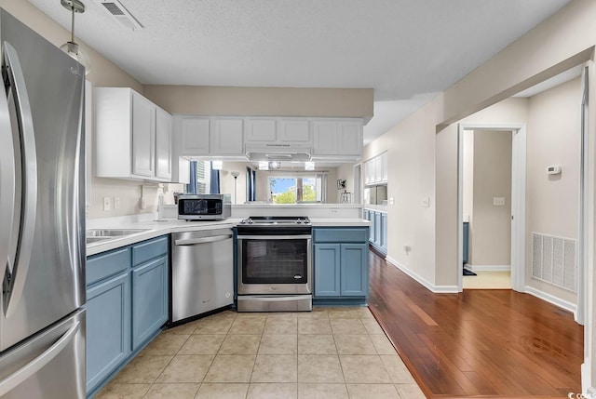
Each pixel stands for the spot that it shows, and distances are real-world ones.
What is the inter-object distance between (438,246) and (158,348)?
3.16 metres

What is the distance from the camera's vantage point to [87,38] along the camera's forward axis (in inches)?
89.0

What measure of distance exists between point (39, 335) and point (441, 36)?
304 centimetres

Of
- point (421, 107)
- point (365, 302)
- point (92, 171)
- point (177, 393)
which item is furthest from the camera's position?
point (421, 107)

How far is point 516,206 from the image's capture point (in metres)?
3.41

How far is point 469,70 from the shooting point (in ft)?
9.04

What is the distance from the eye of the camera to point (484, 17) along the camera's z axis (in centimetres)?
195

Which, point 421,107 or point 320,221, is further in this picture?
point 421,107

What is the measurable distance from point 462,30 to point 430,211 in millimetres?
2077

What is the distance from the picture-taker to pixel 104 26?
2.11m

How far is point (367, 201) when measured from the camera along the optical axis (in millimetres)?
7043

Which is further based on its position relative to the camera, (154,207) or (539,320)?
(154,207)

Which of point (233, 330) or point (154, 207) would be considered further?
point (154, 207)

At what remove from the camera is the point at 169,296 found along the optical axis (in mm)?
2469

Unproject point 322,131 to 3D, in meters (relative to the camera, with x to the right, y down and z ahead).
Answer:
(0.30, -0.84, 3.33)

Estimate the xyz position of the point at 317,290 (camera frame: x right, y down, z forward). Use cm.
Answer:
(21, 98, 292)

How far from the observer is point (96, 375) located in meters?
1.60

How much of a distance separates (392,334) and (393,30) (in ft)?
8.26

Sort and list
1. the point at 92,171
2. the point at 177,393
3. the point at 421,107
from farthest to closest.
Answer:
the point at 421,107, the point at 92,171, the point at 177,393

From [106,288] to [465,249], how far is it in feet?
15.9

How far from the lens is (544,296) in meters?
3.14

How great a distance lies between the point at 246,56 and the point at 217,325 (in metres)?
2.54

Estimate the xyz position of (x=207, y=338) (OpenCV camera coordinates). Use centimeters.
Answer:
(-78, 119, 231)
